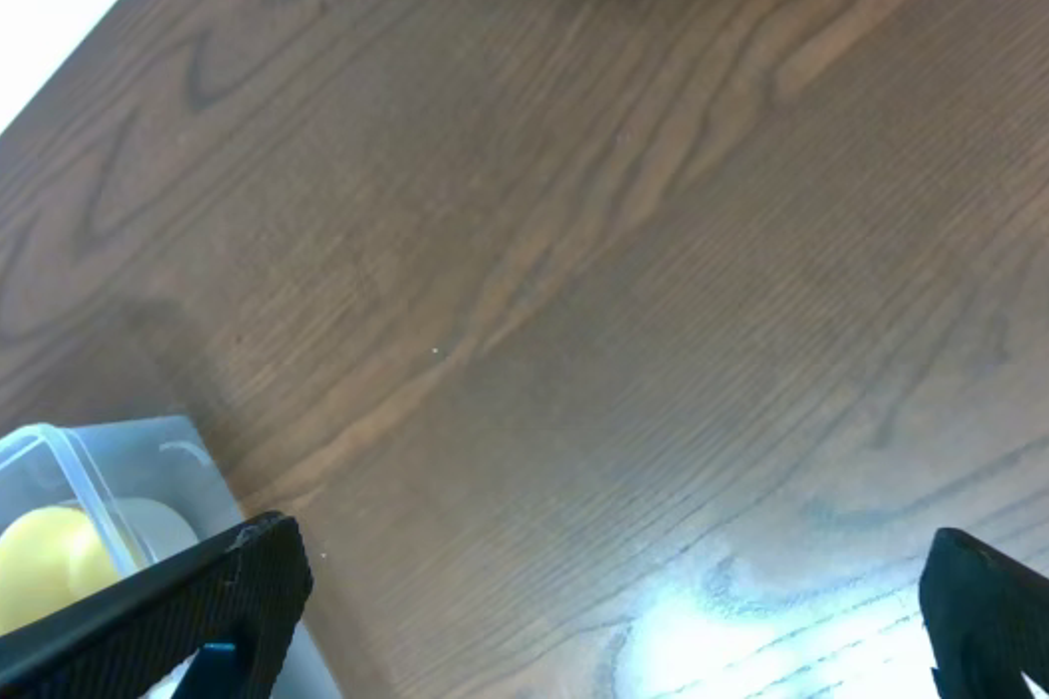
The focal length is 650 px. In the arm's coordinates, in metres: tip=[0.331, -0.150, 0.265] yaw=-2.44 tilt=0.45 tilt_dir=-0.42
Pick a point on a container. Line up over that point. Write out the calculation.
Container: at (130, 470)
Where the gripper would land: (706, 387)
Gap right in the picture ≈ -0.340 m
Gap up in the picture ≈ -0.056 m
Picture right, in the arm's axes = (cos(yaw), sin(yaw)) = (cos(-2.44), sin(-2.44)) = (-0.764, -0.645)
Picture up, in the arm's axes = (-sin(yaw), cos(yaw)) = (0.645, -0.764)
Move = gap right × picture right + gap up × picture up = -0.340 × (-0.764, -0.645) + (-0.056) × (0.645, -0.764) = (0.224, 0.262) m
New position = tip + move = (0.331, -0.150) + (0.224, 0.262) = (0.555, 0.112) m
Distance to move = √(0.224² + 0.262²) = 0.345 m
Already lined up (within 0.02 m)? 0.345 ≥ 0.02, so no
